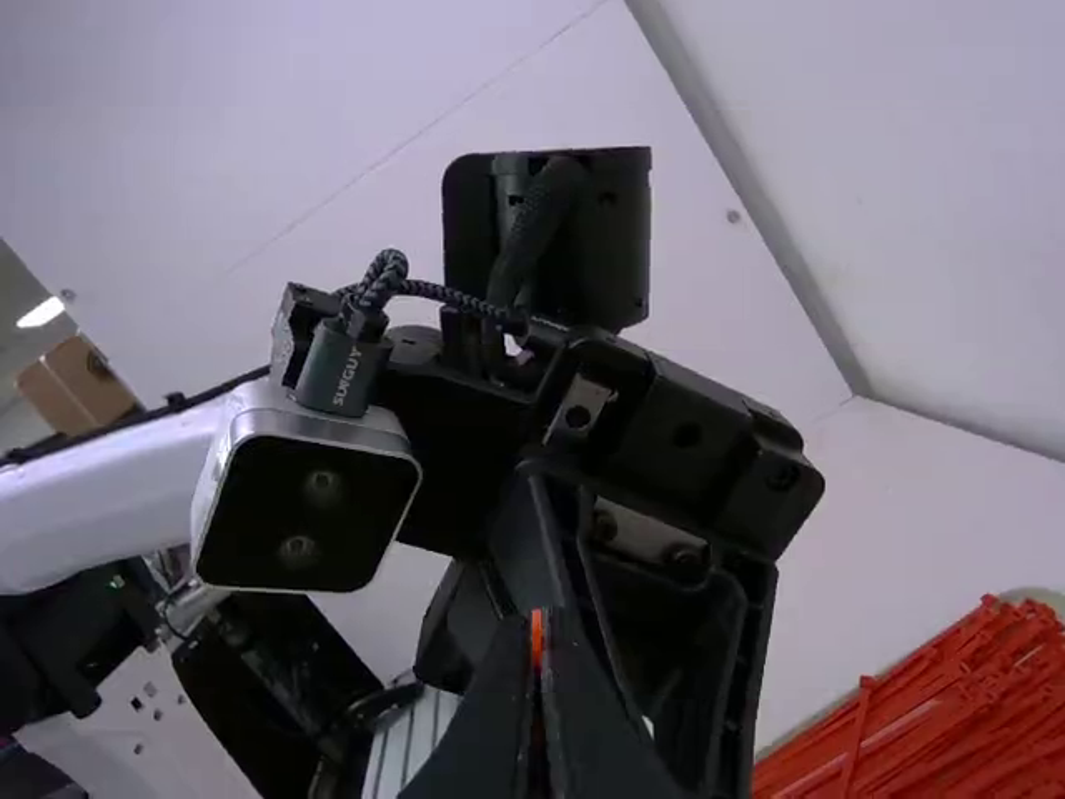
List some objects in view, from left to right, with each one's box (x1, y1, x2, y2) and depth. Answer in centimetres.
- cardboard box: [17, 336, 138, 436]; 251.2 cm
- red zip tie: [839, 676, 877, 799]; 50.2 cm

